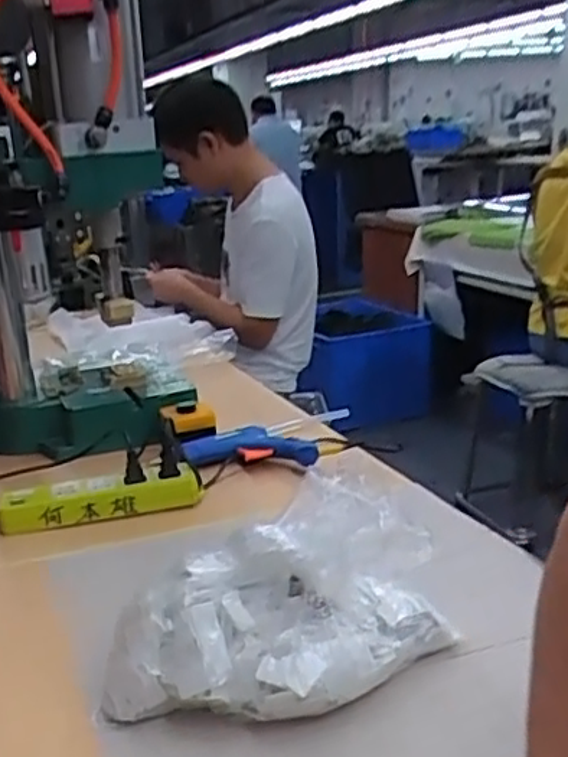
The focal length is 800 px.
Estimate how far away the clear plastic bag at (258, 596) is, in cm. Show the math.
Opposite edges: (103, 713), (426, 534)
True size ≈ 28.9 cm
Size in pixels = √((426 - 103)² + (713 - 534)²) = 369 px
Depth = focal length · true size / size in pixels = 800 · 28.9 / 369 = 62.7 cm
